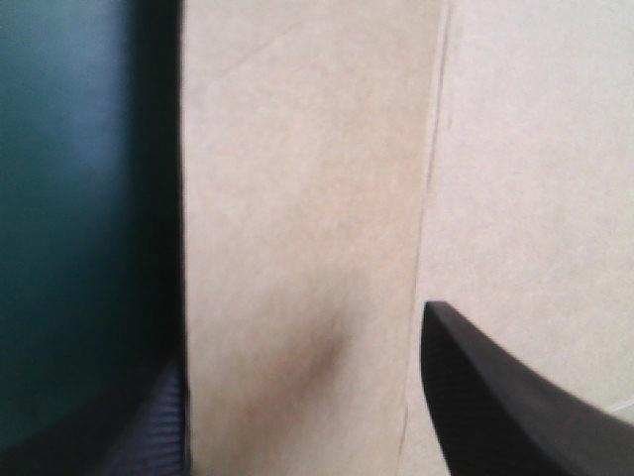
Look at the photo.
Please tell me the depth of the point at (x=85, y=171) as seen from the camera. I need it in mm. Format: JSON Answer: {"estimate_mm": 117}
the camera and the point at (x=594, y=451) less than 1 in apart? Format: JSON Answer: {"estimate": false}
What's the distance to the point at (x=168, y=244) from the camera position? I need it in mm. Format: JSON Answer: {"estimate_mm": 127}
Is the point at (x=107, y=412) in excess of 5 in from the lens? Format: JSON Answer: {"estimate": false}
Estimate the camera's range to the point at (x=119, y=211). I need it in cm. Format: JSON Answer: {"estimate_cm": 12.0}
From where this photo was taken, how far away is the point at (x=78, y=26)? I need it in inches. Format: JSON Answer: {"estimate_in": 4.4}
